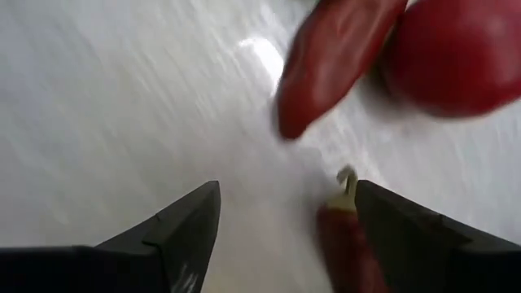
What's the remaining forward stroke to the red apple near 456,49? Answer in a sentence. Moving straight along its axis, the tool tip reaches the level of the red apple near 456,49 after 0.030 m.
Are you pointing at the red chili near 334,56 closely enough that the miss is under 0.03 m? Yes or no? No.
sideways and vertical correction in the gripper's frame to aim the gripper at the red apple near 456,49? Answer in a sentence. The alignment correction needed for the red apple near 456,49 in the gripper's frame is 0.076 m to the right and 0.056 m up.
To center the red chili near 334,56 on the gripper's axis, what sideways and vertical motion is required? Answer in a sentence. The sideways and vertical offset from the gripper's axis to the red chili near 334,56 is 0.023 m to the right and 0.053 m up.
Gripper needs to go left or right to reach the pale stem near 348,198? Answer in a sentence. To center on the pale stem near 348,198, the arm must translate right.
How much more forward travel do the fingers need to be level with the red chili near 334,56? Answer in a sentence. Along the tool axis, the red chili near 334,56 sits beyond the tool tip by 0.039 m.
